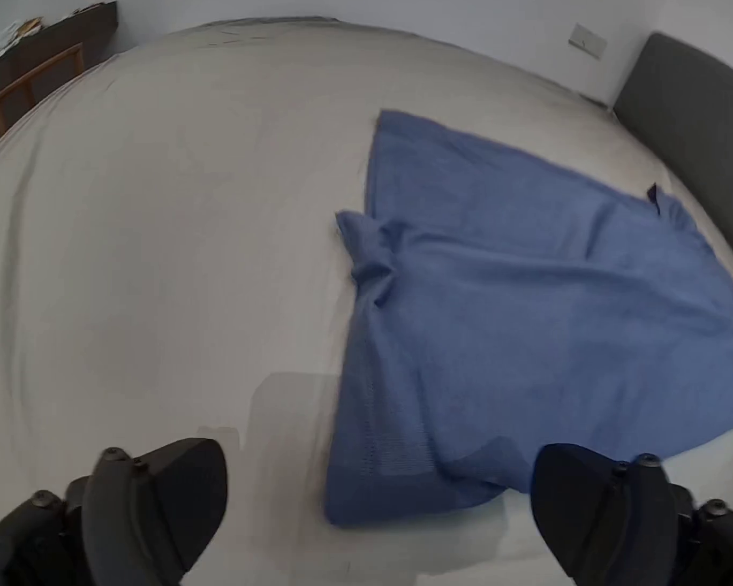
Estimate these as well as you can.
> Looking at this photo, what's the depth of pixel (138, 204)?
19.2 centimetres.
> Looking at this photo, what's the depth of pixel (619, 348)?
16.6 centimetres.
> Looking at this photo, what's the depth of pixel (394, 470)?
11.5 centimetres.
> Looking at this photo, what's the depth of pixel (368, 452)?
11.9 centimetres.
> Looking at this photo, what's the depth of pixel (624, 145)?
55.3 centimetres.
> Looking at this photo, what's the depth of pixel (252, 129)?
26.7 centimetres.
